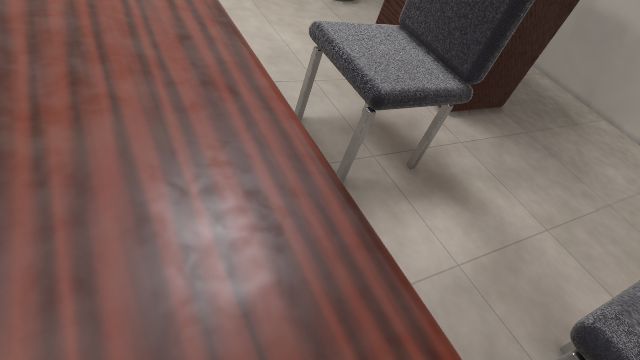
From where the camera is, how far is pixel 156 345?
0.966 feet

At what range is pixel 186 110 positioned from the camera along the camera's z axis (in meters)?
0.492

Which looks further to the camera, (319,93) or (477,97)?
(477,97)

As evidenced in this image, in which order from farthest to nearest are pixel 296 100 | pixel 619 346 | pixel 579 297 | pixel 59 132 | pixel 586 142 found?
1. pixel 586 142
2. pixel 296 100
3. pixel 579 297
4. pixel 619 346
5. pixel 59 132

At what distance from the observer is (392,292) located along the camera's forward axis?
389 mm

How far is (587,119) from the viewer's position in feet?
9.253

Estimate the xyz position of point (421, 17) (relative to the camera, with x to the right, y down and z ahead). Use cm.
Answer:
(41.0, -65.6, 159.1)

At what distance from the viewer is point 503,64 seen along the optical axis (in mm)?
2156

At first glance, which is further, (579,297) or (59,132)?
(579,297)

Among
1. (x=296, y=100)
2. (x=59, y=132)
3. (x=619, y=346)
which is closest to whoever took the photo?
(x=59, y=132)

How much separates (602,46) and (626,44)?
0.148 meters

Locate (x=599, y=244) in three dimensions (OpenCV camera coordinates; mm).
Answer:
(1283, 296, 1809)

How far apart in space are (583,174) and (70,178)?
253.8 centimetres

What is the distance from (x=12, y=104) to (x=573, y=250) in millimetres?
1979

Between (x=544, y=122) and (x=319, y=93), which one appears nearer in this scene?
(x=319, y=93)

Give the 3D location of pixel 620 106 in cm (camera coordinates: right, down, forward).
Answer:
(214.7, -52.5, 281.5)

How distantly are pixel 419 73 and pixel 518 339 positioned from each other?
97.5cm

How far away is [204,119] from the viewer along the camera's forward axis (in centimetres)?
48.9

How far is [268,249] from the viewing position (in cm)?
38.2

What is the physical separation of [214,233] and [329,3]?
115.81 inches

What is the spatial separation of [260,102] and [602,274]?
1.771 meters

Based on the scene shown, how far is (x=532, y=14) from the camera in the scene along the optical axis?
6.396 feet

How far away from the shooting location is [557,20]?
6.855ft
